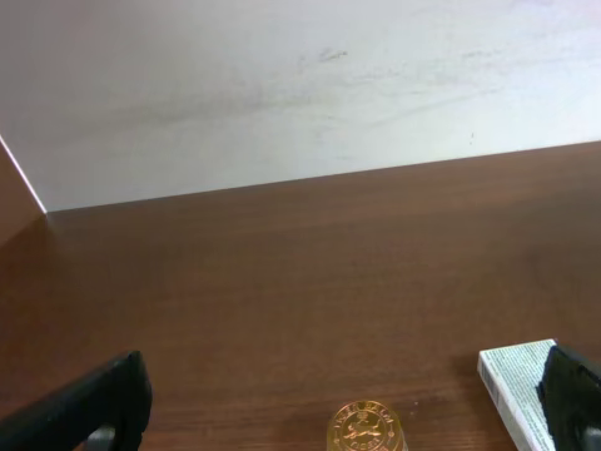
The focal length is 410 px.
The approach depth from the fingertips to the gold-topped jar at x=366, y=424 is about 2.8 in.
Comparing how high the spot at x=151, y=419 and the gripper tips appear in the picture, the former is lower.
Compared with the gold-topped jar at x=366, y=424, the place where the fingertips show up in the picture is higher.
